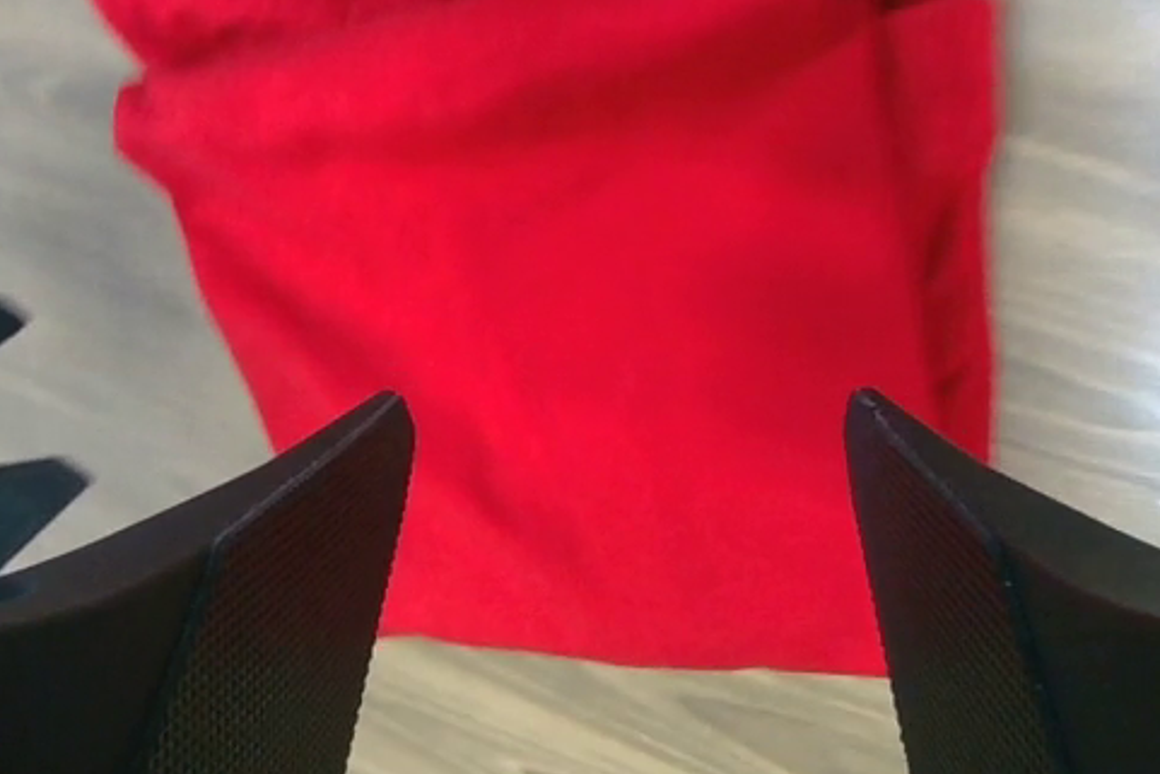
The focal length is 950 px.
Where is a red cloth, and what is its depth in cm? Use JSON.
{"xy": [613, 177], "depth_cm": 22.3}
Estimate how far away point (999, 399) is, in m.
0.230
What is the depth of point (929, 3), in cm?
19.7
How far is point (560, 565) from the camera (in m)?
0.263
